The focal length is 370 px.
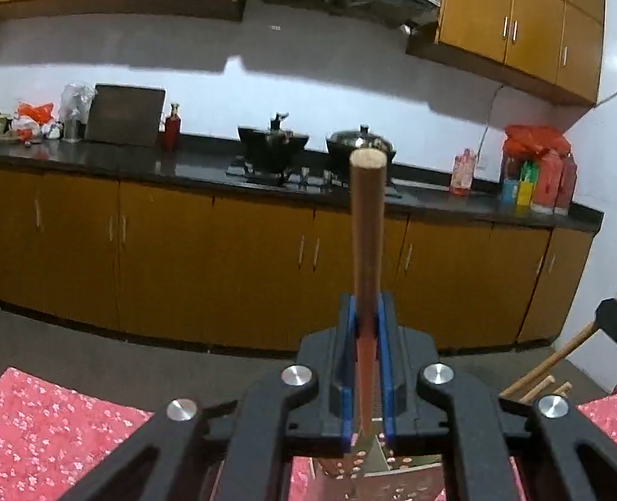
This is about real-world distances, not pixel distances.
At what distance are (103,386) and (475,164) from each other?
217.3 centimetres

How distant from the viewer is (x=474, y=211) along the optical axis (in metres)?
1.495

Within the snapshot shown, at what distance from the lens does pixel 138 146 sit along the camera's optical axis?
168.0 cm

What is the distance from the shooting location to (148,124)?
167.9cm

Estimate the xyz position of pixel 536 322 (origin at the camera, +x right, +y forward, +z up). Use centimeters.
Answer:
(122.9, 174.3, -42.8)

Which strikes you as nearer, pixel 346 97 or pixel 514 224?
pixel 514 224

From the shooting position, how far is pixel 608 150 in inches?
59.37

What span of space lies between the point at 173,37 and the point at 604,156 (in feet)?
7.987

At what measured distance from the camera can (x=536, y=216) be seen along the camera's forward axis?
5.177ft

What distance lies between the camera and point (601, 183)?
61.90 inches

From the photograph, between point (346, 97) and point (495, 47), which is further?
point (346, 97)

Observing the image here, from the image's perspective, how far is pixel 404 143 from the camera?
190.1cm

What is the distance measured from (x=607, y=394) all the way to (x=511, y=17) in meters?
2.055

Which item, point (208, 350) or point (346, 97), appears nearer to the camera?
point (208, 350)

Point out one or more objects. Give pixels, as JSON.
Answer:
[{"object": "wooden stick", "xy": [366, 229]}, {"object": "tabletop", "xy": [29, 447]}]

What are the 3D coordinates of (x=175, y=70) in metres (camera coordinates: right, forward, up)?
(-0.706, 1.650, 0.881)

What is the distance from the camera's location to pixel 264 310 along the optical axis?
151.2 centimetres

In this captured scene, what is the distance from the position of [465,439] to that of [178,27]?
2035 millimetres
